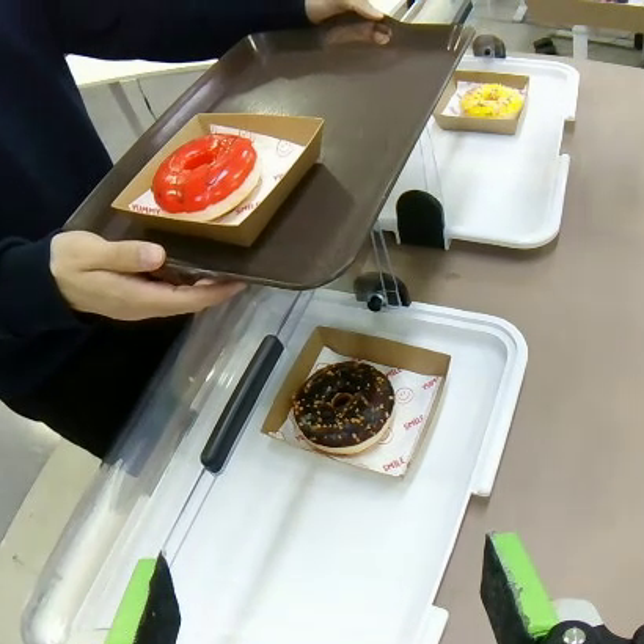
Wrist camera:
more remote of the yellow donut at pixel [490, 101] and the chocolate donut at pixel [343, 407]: The yellow donut.
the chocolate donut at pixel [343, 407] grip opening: 9 cm.
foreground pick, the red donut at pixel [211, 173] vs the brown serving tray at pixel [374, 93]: The red donut.
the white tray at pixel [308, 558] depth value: 47 cm.
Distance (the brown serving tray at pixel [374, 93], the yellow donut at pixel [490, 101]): 34 cm.
